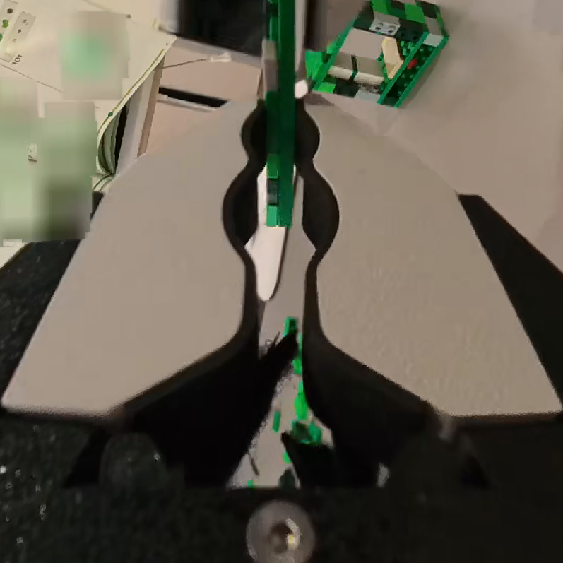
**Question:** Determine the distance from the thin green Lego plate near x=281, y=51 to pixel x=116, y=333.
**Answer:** ~0.064 metres

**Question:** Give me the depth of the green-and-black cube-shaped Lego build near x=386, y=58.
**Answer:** ~0.343 metres

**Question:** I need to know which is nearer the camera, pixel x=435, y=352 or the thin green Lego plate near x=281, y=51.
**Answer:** pixel x=435, y=352

